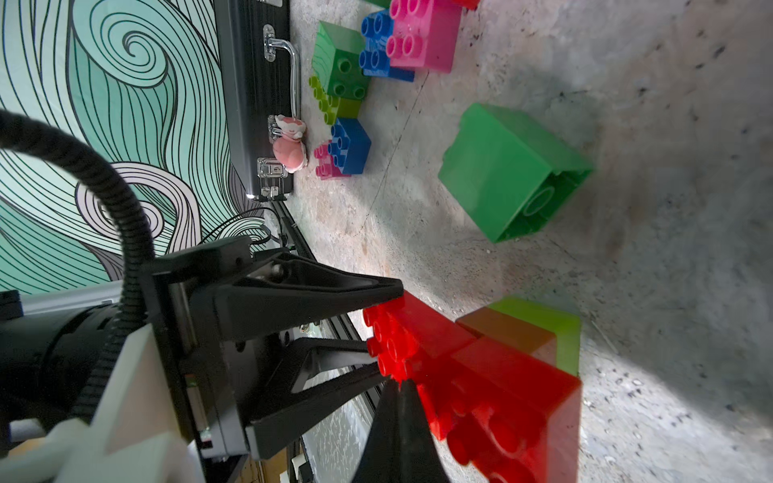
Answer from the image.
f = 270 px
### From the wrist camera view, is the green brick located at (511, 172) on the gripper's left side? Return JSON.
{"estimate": false}

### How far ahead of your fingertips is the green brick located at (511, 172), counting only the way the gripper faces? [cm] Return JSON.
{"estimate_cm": 2.6}

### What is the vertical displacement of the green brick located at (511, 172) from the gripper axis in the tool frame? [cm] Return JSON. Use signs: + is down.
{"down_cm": -6.6}

